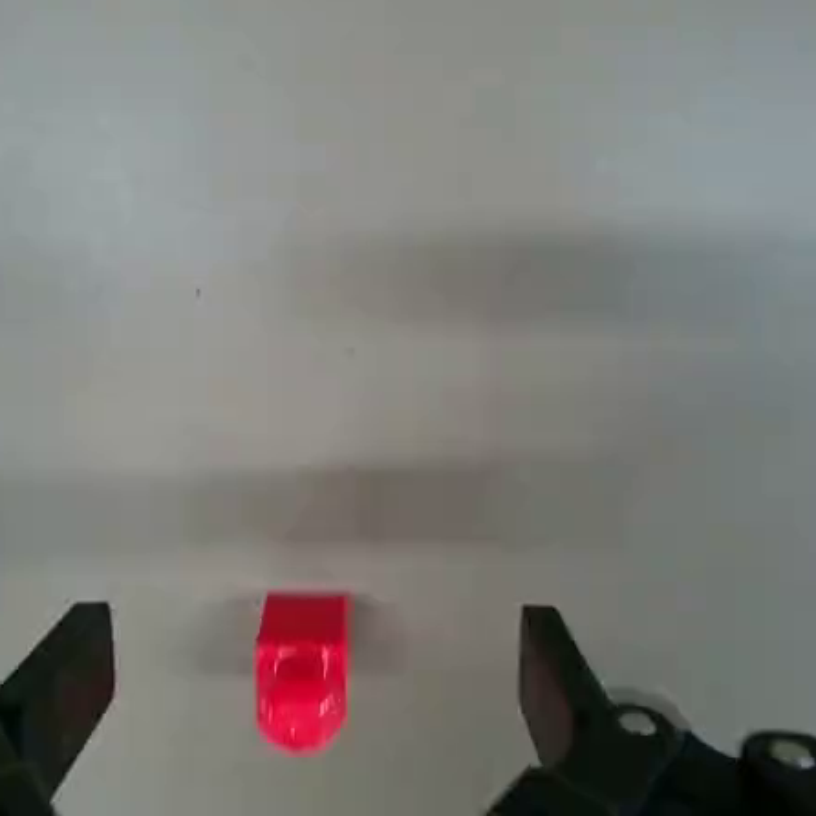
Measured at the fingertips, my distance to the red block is 3.8 inches.
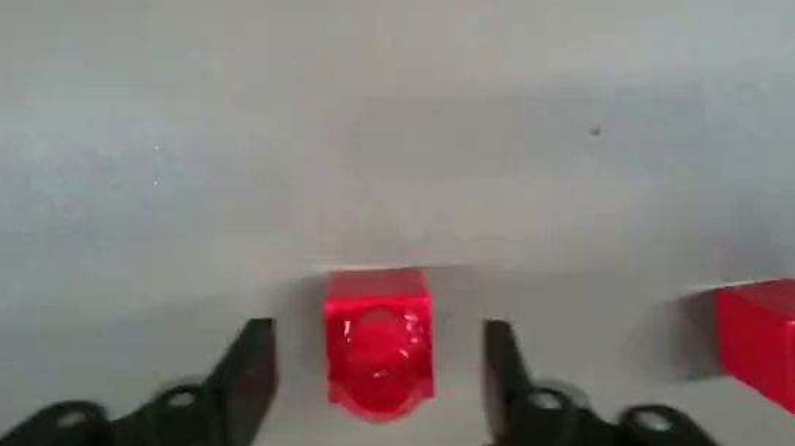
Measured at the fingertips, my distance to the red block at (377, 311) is 0.5 inches.
